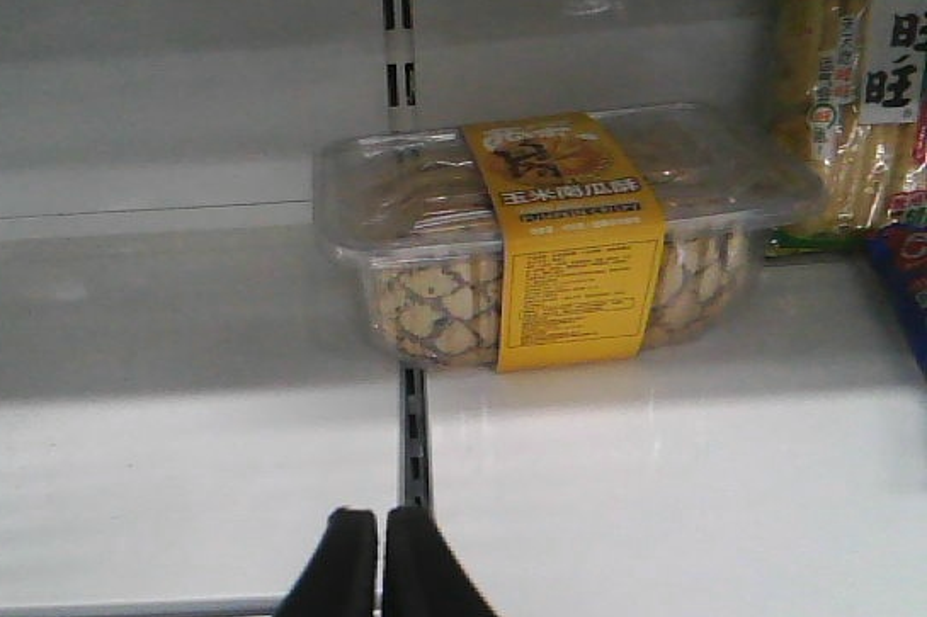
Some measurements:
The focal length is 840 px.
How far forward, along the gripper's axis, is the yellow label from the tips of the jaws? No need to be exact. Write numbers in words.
Two hundred seventy-seven millimetres
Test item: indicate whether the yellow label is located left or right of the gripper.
Right
